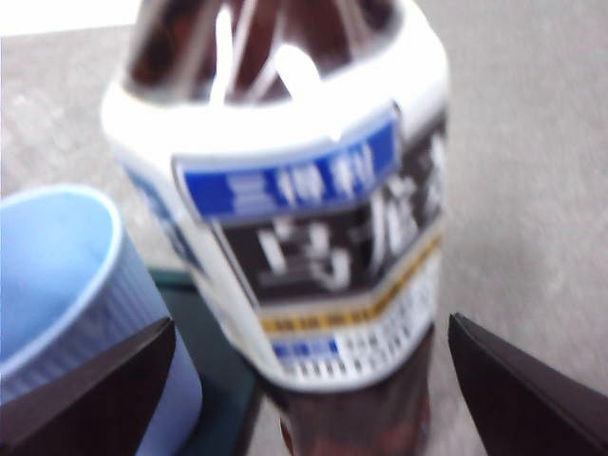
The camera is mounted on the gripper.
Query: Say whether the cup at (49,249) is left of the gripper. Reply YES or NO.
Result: YES
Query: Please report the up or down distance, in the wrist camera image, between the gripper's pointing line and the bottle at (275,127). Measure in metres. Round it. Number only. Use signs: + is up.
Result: +0.06
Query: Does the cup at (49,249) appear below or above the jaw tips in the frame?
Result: above
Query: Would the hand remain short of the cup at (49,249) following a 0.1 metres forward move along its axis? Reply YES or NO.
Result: NO
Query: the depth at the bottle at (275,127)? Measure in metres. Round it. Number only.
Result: 0.06
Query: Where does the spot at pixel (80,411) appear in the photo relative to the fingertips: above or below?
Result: below
